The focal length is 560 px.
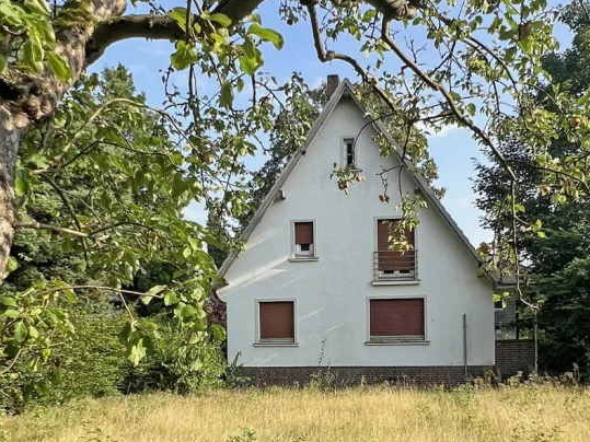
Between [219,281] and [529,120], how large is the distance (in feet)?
9.91

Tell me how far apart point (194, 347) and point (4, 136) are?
1162 mm

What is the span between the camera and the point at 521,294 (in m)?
4.02

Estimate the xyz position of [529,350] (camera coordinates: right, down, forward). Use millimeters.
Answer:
(7206, 3991, 16486)

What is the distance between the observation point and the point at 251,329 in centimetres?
1801

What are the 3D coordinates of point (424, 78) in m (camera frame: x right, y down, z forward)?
(0.95, -1.04, 4.04)

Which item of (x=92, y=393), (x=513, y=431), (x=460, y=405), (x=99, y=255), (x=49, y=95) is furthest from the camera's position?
(x=92, y=393)

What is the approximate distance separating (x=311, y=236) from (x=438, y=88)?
46.0 ft

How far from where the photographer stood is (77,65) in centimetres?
249

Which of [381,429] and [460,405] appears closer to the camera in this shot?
[381,429]

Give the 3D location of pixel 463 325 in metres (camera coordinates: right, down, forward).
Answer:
(5.15, 3.19, 16.54)

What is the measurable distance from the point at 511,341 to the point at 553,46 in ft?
47.0

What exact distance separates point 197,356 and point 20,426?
26.7 feet

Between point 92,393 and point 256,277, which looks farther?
point 256,277

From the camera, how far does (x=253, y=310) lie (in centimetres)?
1801

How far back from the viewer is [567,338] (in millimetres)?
16977

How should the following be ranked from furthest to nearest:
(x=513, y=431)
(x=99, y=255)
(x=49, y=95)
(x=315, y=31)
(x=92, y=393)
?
(x=92, y=393), (x=513, y=431), (x=315, y=31), (x=99, y=255), (x=49, y=95)

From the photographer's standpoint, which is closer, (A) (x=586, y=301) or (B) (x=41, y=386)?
(B) (x=41, y=386)

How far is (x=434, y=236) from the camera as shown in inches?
666

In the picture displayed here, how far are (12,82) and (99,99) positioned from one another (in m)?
3.05

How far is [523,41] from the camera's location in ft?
8.43

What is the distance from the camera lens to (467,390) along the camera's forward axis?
12266 millimetres

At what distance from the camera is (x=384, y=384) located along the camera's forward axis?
1533 cm
